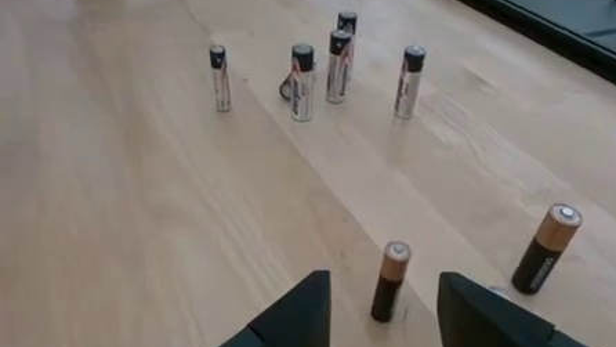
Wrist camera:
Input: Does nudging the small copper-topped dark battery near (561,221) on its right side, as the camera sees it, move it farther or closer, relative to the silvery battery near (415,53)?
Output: closer
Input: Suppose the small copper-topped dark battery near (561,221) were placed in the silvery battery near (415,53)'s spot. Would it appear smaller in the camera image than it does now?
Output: yes
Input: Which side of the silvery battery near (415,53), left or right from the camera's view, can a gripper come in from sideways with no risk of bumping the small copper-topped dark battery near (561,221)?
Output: left
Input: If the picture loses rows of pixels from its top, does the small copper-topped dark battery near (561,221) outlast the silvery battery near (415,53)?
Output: yes
